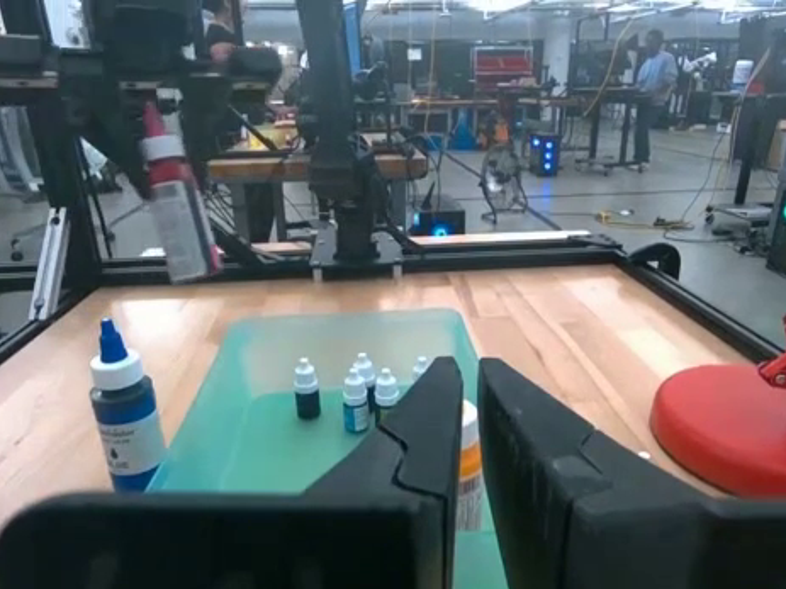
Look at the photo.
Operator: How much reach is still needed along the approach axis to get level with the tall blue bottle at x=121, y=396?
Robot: 15.0 cm.
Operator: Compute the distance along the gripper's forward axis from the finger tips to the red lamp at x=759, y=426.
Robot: 22.3 cm.
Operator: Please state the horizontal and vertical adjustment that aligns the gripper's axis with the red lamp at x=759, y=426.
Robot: Right 22.3 cm / down 15.1 cm.
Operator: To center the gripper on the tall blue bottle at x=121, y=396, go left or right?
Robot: Left.
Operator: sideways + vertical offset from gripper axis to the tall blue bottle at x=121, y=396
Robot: Left 16.1 cm / down 8.6 cm.
